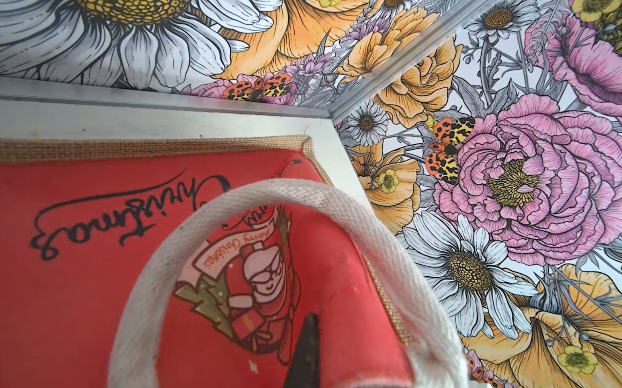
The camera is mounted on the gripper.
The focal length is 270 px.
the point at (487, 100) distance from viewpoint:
583 millimeters
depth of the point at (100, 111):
326 millimeters
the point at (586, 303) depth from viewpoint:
552 millimeters
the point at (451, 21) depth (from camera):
577 millimeters
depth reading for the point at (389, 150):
739 millimeters
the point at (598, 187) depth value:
505 millimeters
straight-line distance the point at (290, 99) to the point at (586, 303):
765 millimeters
